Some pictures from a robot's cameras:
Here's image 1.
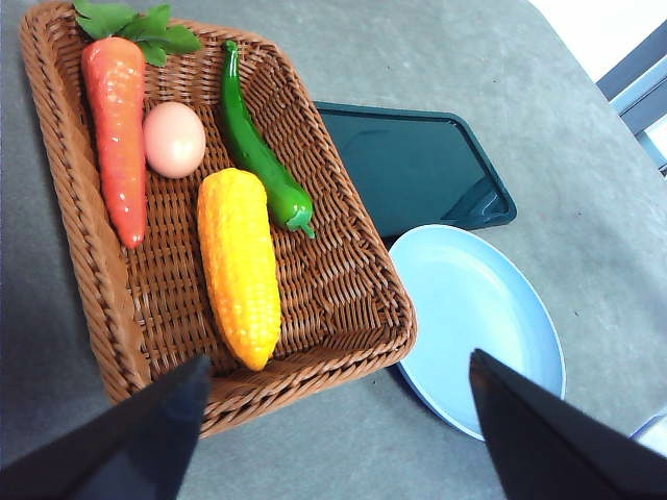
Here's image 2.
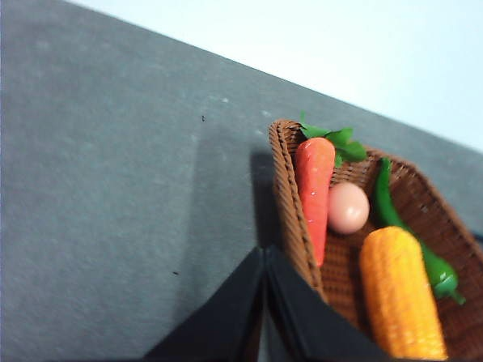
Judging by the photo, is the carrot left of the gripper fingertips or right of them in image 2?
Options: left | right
right
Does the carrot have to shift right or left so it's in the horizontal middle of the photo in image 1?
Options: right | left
right
